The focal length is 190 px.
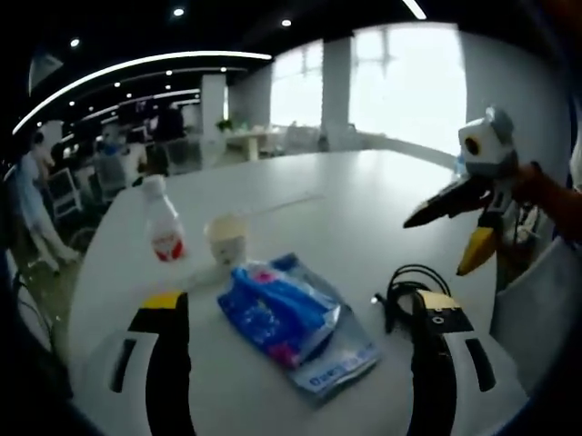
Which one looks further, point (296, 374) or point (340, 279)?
point (340, 279)

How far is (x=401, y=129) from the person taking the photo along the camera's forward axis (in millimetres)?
2029

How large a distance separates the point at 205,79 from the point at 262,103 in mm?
2012

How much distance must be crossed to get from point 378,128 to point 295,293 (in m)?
2.655

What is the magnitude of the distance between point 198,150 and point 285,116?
8.704 feet

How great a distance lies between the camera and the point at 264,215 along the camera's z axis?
47.7cm

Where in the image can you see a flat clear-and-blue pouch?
(341, 359)

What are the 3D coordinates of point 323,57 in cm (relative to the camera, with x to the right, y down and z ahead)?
(42.9, -271.6, 255.4)

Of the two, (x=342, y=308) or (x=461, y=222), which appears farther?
(x=461, y=222)

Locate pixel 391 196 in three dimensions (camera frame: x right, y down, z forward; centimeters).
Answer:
(32.9, -5.8, 63.0)

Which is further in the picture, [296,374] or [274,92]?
[274,92]

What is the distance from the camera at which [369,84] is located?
7.084ft

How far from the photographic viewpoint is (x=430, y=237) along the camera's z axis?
398mm

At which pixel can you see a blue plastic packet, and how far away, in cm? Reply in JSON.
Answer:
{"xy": [277, 309], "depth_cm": 19.3}

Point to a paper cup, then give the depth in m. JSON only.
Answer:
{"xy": [225, 243], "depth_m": 0.253}

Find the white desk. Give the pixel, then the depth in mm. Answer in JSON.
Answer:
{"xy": [364, 200], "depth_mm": 585}

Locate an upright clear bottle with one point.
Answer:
(162,222)

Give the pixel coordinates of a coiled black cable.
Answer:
(405, 286)

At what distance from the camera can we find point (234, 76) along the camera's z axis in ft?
16.405

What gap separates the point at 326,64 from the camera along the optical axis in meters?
2.563

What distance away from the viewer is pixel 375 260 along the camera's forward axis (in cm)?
33.4

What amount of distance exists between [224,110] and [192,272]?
5.877 m

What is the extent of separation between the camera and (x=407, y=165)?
1.222 meters
